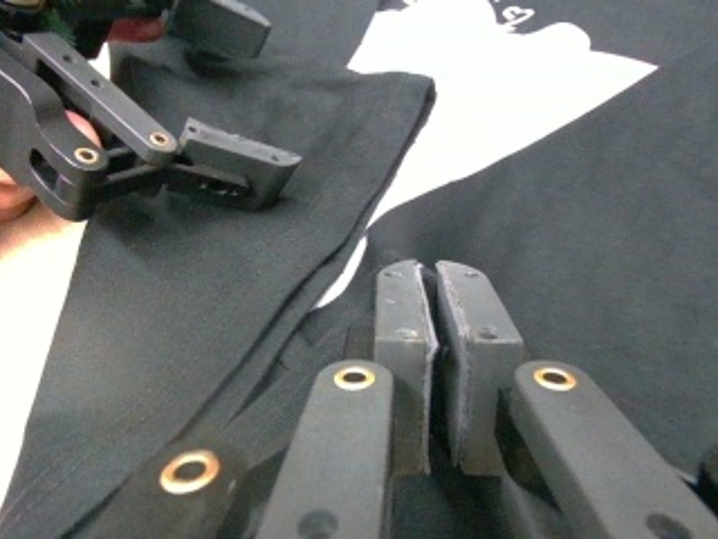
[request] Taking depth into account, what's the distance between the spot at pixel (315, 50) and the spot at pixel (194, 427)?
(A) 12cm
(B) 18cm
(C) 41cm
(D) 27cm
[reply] B
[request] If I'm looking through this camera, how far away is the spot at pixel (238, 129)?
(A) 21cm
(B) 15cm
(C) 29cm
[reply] A
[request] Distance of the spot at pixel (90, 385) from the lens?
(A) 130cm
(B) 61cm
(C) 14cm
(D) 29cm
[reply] C
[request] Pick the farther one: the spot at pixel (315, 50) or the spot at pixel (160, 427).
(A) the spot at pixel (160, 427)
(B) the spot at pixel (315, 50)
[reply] B
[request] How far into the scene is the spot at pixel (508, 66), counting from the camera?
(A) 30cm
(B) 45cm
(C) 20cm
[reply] C
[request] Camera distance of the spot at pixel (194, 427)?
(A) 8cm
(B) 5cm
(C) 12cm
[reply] C
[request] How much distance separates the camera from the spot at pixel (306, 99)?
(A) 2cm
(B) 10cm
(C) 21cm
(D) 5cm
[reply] C
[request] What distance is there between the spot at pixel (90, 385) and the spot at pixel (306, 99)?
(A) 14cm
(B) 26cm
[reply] A
